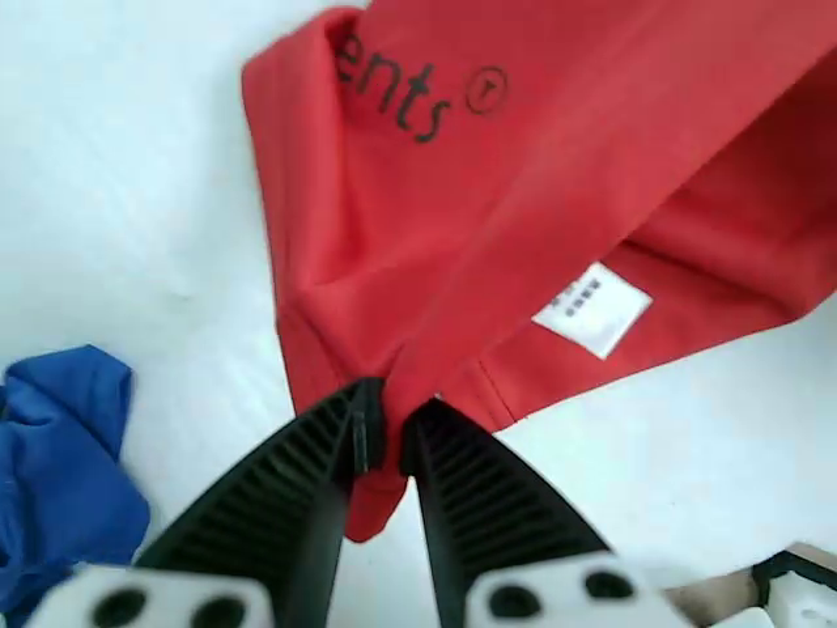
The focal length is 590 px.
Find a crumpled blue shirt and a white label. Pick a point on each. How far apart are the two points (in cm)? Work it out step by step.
Crumpled blue shirt: at (59, 472), depth ≈ 21.3 cm
White label: at (593, 306), depth ≈ 20.5 cm
Difference across the image ≈ 19.9 cm
Depth difference = 21.3 - 20.5 = 0.8 cm
Total distance = √(difference across the image² + depth difference²) = √(19.9² + 0.8²) = 19.9 cm
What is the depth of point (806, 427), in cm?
22.5
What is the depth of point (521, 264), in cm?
13.0
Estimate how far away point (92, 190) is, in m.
0.210
